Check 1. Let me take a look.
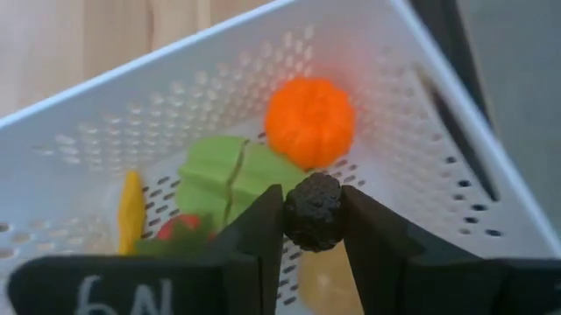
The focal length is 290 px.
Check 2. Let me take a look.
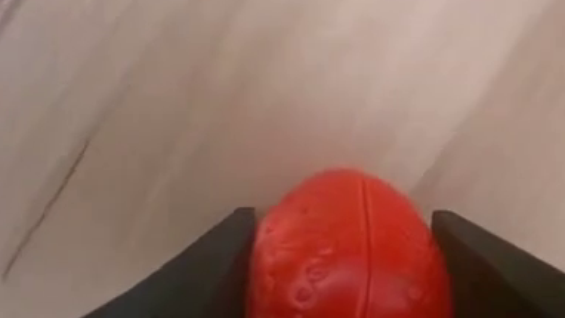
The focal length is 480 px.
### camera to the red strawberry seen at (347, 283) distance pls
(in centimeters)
8.0 centimeters.

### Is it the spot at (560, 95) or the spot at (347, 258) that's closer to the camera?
The spot at (347, 258).

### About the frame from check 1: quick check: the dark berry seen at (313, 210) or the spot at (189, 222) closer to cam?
The dark berry seen at (313, 210).

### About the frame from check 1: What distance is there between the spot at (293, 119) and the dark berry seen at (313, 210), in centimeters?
6.5 centimeters.

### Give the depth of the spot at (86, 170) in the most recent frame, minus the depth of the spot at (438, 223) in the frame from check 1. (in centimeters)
-4.0 centimeters.

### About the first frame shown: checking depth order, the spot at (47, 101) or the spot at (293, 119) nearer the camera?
The spot at (47, 101).

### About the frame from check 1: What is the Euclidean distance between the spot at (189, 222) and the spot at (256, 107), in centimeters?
7.5 centimeters.

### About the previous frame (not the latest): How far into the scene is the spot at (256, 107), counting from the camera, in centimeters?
16.9 centimeters.

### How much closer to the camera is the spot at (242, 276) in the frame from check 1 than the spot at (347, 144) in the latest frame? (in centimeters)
6.4 centimeters.

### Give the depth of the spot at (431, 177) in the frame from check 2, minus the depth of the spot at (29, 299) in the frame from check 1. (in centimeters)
8.1 centimeters.

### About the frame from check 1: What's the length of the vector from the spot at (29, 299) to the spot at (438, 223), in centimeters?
16.3 centimeters.

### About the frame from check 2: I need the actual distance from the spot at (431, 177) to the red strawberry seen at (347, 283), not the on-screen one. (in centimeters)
4.9 centimeters.

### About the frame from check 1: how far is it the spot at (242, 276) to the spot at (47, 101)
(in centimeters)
10.6 centimeters.

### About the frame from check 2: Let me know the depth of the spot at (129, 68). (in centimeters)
10.6 centimeters.

